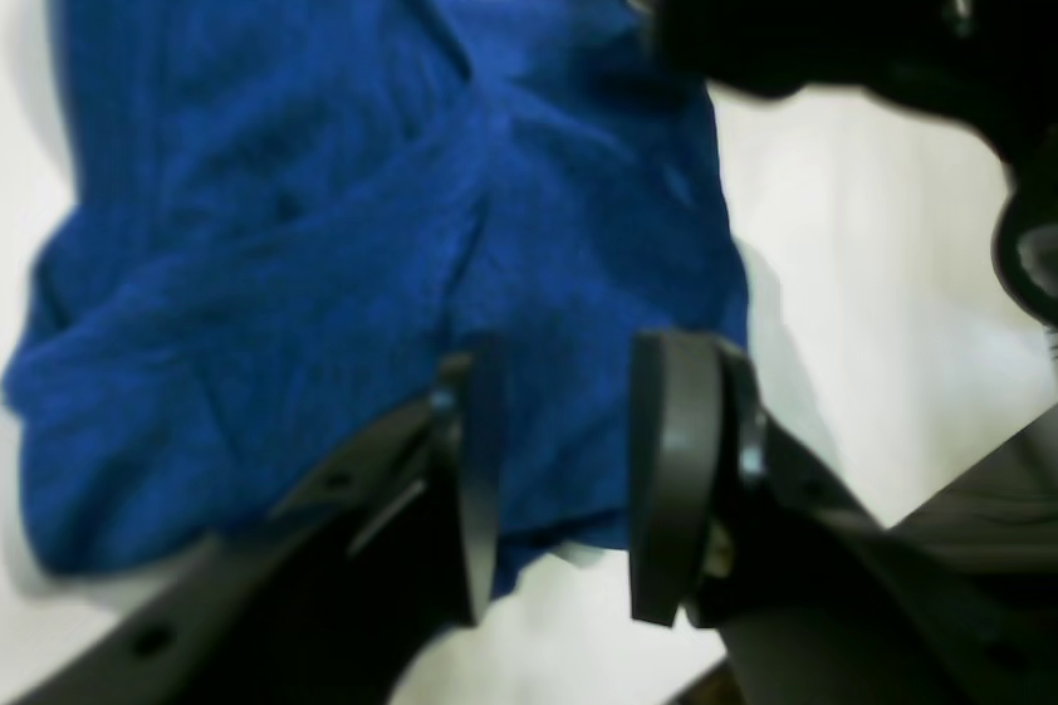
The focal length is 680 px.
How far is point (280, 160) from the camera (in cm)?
18.4
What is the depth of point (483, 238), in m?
0.219
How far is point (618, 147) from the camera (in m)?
0.257
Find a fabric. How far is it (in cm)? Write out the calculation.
Position in the image: (397, 158)
Edge pixels: (40, 260), (745, 289)
Size in pixels = √((745 - 40)² + (289 - 260)²) = 706 px
Real size ≈ 23.4 cm
Depth = focal length × real size / size in pixels = 680 × 23.4 / 706 = 22.5 cm
